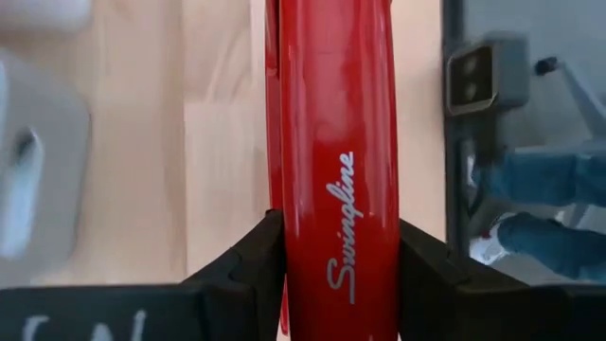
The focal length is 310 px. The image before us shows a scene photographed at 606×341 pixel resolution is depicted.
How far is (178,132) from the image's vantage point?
0.685ft

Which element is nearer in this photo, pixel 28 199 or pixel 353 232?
pixel 353 232

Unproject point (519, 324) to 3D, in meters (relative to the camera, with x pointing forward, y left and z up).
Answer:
(0.043, -0.030, -0.021)

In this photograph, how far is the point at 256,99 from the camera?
0.715ft

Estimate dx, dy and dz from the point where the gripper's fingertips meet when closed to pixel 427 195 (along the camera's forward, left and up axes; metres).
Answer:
(0.132, -0.086, 0.002)

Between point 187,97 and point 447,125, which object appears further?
point 447,125

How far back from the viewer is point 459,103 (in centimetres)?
21.8

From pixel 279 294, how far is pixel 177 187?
14.9 centimetres

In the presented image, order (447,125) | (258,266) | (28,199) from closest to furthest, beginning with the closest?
(258,266) → (28,199) → (447,125)

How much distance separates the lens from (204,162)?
212 millimetres

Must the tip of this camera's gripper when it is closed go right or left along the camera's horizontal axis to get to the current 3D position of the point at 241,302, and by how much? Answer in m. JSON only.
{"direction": "left", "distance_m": 0.021}

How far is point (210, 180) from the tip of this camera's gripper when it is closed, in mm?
128

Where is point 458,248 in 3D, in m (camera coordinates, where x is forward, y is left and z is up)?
(0.245, -0.123, -0.060)

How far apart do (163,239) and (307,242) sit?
16.5 centimetres

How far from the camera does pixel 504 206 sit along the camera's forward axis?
230 mm

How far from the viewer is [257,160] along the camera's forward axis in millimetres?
218

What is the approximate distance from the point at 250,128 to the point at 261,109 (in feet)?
0.05

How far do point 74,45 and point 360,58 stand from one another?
0.696ft

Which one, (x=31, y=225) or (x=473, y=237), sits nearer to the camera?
(x=31, y=225)

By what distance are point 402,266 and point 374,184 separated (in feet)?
0.08

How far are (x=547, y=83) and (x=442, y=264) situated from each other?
0.915 ft

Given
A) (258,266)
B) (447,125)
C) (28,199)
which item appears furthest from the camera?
(447,125)

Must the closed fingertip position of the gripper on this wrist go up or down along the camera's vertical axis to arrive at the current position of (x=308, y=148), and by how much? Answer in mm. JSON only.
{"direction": "up", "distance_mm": 25}

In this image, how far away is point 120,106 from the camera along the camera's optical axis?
20.2 cm

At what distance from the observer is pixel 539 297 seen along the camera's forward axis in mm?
39

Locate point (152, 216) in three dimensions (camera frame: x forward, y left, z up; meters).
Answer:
(0.206, 0.103, -0.029)

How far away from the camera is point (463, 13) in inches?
9.65
